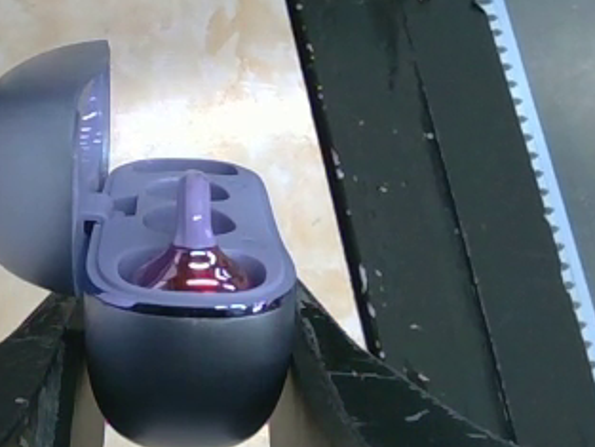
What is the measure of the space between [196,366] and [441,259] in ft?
1.262

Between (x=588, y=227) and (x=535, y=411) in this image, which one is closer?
(x=535, y=411)

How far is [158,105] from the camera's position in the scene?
0.446 m

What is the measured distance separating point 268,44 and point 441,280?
164mm

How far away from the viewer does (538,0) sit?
20.50 inches

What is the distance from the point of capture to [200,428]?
0.100m

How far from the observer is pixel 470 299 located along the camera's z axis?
46.9cm

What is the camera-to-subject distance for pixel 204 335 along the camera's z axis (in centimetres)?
9.4

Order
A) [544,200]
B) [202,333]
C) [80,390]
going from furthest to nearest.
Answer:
1. [544,200]
2. [80,390]
3. [202,333]

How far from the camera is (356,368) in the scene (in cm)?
10.7

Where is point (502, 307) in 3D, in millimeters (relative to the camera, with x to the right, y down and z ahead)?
(110, 45, 470)

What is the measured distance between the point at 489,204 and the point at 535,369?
0.093m

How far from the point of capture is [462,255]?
0.473 m

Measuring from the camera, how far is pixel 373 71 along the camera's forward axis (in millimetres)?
482

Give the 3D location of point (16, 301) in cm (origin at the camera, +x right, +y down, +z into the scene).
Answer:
(-14.3, 4.0, 40.4)

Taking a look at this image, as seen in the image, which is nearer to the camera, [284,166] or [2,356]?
[2,356]

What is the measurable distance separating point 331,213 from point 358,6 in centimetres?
12.7

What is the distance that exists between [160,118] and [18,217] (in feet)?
1.058

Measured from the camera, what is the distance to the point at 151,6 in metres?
0.456

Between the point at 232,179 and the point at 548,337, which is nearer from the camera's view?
the point at 232,179

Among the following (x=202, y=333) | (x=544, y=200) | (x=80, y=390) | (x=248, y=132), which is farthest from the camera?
(x=544, y=200)

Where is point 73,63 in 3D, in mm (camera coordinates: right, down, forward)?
(-37, -26, 129)

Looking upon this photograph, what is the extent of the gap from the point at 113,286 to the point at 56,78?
0.047 m
